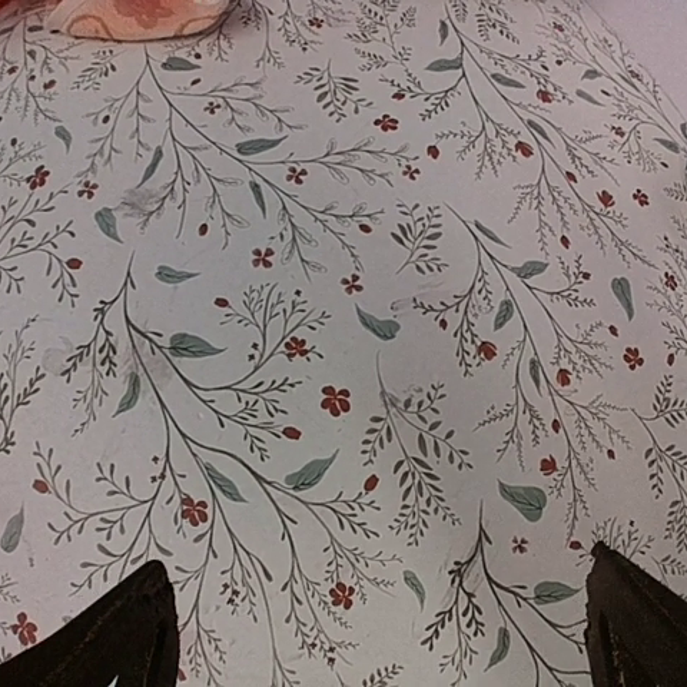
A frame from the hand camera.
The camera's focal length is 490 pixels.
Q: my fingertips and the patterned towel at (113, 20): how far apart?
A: around 0.424 meters
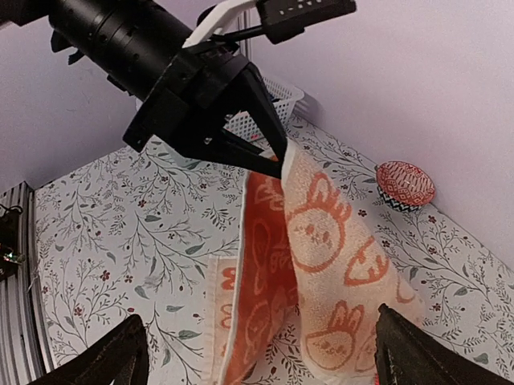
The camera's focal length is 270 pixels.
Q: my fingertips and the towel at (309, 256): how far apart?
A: around 0.090 meters
